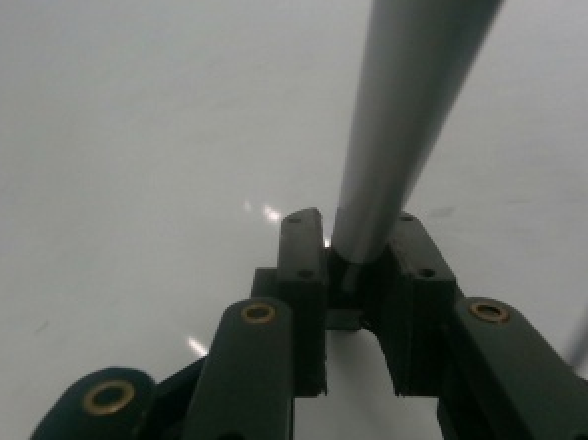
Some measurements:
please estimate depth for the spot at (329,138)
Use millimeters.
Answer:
140 millimeters
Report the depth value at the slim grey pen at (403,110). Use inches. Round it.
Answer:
2 inches
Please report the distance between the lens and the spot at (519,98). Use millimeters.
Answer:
123 millimeters
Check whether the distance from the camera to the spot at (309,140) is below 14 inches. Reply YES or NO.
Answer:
YES
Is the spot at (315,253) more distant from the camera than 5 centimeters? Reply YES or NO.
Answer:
YES
